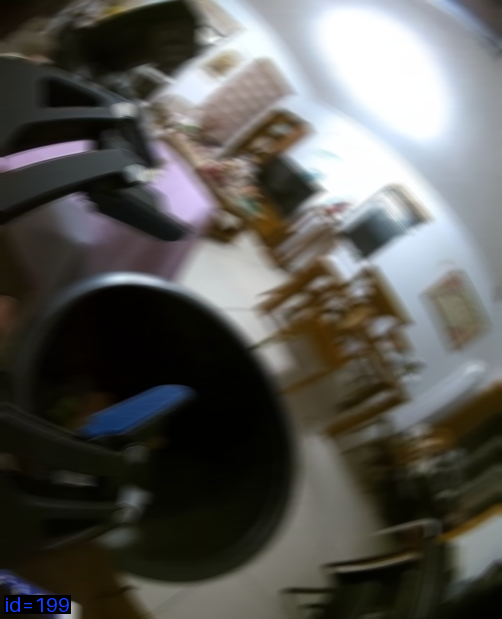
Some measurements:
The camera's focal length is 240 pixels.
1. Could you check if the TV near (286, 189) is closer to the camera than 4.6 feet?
No
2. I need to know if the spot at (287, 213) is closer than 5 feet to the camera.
No
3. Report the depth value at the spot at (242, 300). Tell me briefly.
6.8 feet or so.
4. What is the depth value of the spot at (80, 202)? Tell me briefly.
0.7 feet from the camera.
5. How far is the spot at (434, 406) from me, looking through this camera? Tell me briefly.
Roughly 7.2 feet.
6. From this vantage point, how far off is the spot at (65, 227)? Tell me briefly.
Roughly 0.6 feet from the viewpoint.
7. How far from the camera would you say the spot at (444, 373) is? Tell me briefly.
8.0 feet.
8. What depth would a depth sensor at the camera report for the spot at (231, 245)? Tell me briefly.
About 8.5 feet from the camera.
